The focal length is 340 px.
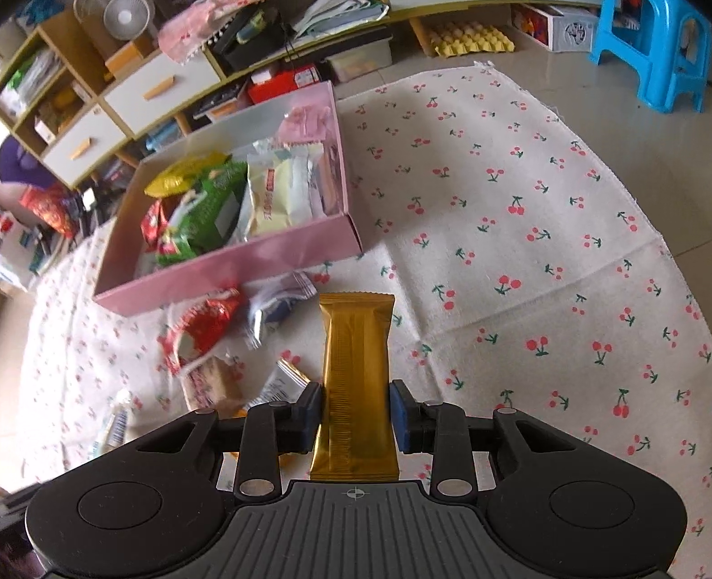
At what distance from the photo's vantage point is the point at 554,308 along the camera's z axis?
18.2cm

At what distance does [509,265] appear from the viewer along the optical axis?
20.3 centimetres

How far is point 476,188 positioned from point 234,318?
0.20 metres

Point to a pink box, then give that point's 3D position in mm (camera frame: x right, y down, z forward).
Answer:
[229, 271], at (-93, -14, 236)

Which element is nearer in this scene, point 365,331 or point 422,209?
point 365,331

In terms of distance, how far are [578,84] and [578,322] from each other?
3.353 feet

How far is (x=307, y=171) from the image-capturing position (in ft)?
0.78

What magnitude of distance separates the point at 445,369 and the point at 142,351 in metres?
0.25

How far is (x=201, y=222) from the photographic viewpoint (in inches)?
9.47

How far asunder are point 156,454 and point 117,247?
1.022 ft

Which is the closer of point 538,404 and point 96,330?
point 538,404

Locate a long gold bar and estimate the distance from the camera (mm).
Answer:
[355, 371], 134 mm

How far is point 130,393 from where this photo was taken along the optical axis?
0.24m

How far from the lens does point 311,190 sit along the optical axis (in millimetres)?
229

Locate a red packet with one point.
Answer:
(202,328)

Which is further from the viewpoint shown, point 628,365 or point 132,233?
point 132,233

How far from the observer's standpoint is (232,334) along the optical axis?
9.12 inches

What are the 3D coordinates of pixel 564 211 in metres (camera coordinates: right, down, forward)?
(0.149, -0.058, 0.205)

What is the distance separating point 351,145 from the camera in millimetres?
300

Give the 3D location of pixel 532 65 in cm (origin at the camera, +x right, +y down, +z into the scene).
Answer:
(56.7, -73.4, 80.4)
